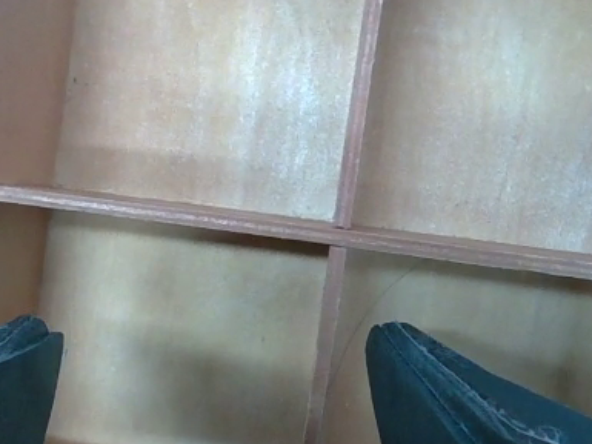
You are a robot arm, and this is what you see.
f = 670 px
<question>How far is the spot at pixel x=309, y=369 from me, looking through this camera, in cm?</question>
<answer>about 18.6 cm</answer>
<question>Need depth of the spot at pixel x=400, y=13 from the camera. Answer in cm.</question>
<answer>about 18.4 cm</answer>
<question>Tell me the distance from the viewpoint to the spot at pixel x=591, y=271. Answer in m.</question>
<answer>about 0.139 m</answer>
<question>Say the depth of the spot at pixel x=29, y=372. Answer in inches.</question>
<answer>about 4.8 in</answer>
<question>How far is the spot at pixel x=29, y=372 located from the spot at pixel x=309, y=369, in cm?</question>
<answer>about 8.4 cm</answer>
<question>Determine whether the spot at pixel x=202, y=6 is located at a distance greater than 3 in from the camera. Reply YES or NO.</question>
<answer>YES</answer>
